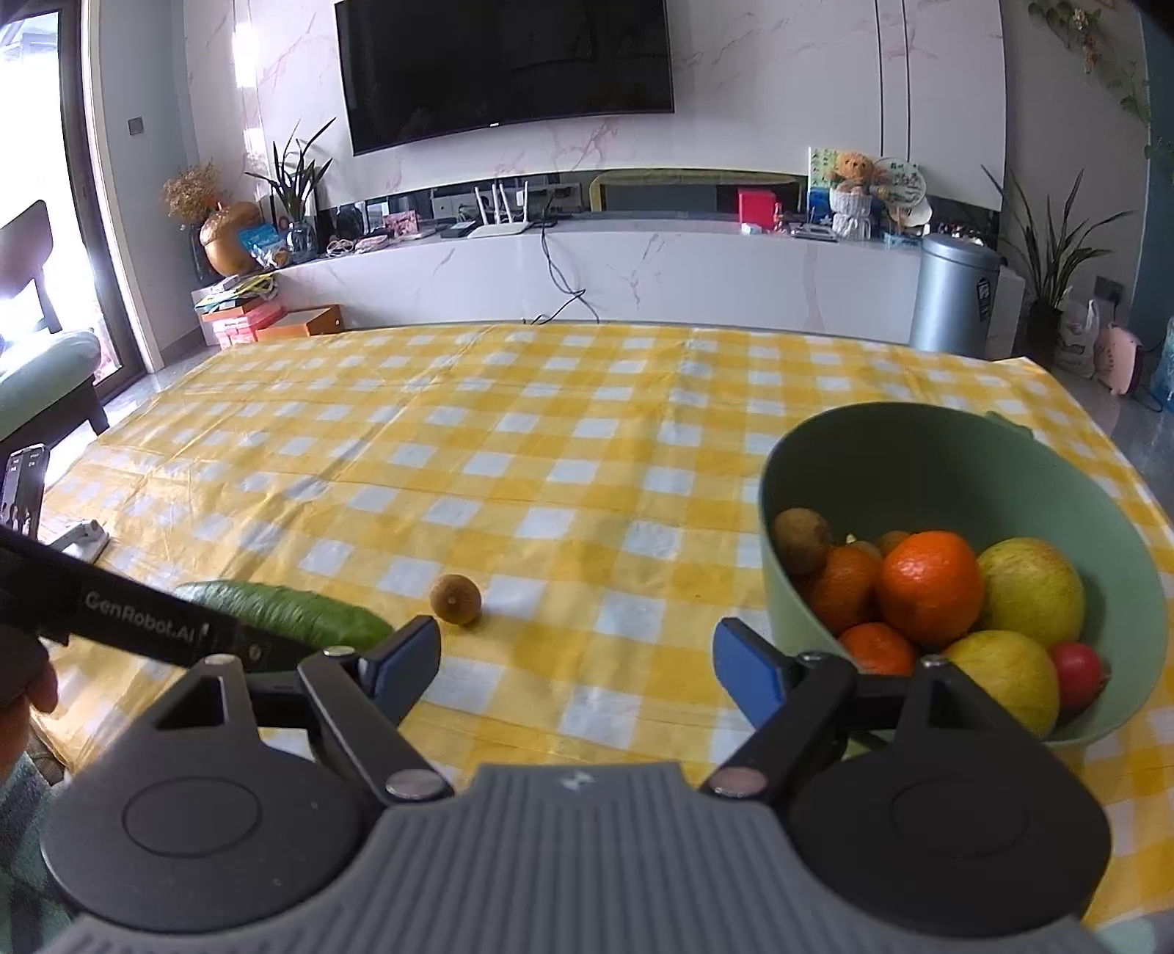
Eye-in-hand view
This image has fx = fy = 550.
The smooth pale green bowl located at (878,468): which way does the small round brown fruit located at (454,597) have to move to get there, right or left?
right
Is the small round brown fruit located at (454,597) too wide to be grasped by fingers that can open only to 40 mm?
no
